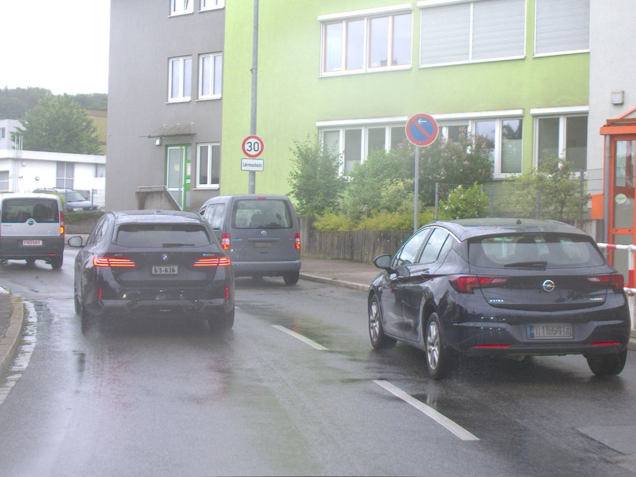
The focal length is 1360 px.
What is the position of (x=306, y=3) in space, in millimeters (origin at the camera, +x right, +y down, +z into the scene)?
(-347, -7268, 42416)

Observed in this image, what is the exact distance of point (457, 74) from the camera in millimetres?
37996

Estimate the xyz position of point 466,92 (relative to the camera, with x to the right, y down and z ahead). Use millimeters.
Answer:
(4108, -4027, 37758)

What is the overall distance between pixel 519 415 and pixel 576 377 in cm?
68

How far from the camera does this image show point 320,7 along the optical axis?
42014 millimetres

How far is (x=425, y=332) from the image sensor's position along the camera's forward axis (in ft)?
37.9

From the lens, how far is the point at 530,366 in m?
11.3

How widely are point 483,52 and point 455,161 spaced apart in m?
4.15

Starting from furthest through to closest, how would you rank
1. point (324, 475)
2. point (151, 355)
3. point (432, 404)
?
point (151, 355)
point (432, 404)
point (324, 475)

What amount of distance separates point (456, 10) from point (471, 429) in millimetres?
29695

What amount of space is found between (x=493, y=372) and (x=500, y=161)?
24.1 metres

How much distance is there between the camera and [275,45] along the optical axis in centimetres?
4334

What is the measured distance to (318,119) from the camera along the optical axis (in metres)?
41.9

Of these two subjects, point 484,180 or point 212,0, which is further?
point 212,0

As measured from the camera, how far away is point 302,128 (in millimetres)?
42475

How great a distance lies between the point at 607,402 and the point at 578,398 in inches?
9.3

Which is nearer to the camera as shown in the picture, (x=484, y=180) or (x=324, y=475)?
(x=324, y=475)

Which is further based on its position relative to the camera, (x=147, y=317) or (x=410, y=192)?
(x=410, y=192)

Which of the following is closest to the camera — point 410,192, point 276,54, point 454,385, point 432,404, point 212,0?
point 432,404

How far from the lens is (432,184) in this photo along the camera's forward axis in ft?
117

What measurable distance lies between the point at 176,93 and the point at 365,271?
23.5 meters

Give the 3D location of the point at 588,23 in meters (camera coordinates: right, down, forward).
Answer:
(6.95, -5.48, 35.02)

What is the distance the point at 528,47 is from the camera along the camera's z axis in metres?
36.3
